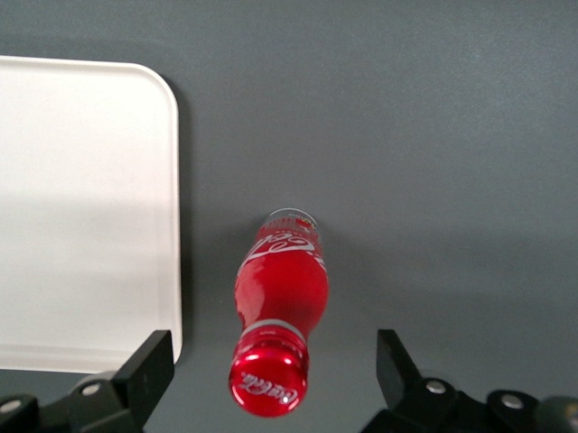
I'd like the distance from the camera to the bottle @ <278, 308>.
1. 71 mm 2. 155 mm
2. 155 mm
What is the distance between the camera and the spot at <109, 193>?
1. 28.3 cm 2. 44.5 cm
1. 28.3 cm
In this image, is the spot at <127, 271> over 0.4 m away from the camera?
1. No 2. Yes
1. No
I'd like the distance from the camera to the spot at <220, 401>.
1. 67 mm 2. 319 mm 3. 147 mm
2. 319 mm
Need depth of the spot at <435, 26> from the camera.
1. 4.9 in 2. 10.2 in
2. 10.2 in
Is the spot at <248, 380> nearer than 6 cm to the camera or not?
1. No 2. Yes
1. No
